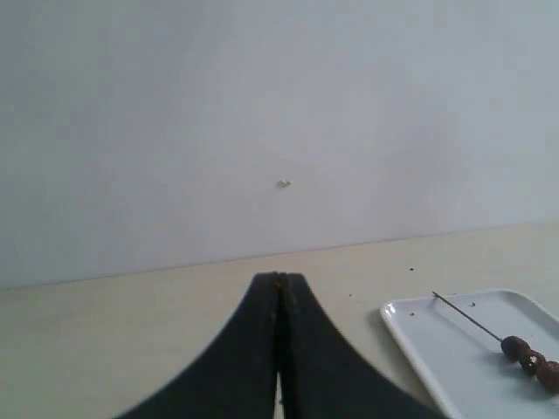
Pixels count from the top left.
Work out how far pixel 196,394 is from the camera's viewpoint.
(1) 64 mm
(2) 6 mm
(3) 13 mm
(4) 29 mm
(1)
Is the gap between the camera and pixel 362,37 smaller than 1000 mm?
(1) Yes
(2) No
(1)
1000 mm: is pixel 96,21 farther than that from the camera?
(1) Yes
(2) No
(2)
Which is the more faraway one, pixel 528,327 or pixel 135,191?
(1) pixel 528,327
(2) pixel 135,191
(2)
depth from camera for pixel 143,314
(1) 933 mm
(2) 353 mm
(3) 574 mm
(3)
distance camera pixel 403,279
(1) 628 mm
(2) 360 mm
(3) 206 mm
(1)
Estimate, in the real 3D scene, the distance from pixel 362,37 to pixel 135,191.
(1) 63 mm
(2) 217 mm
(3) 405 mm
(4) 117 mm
(3)
